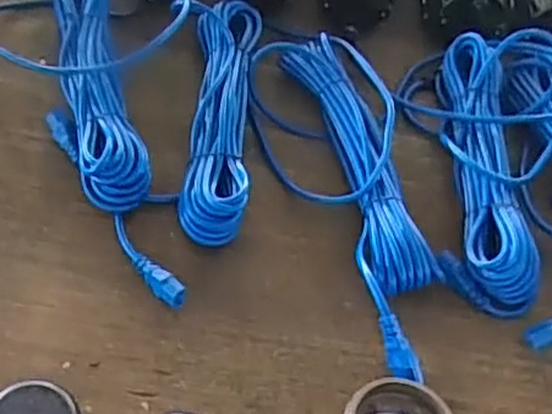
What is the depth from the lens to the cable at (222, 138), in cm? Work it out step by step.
Edge pixels: (234, 0), (207, 246)
True size across the line of sight ≈ 27.2 cm
Apparent size = sqrt((234 - 207)^2 + (246 - 0)^2) = 247 px
Focal length ≈ 730 px
Distance = focal length * true size / apparent size = 730 * 27.2 / 247 = 80.4 cm
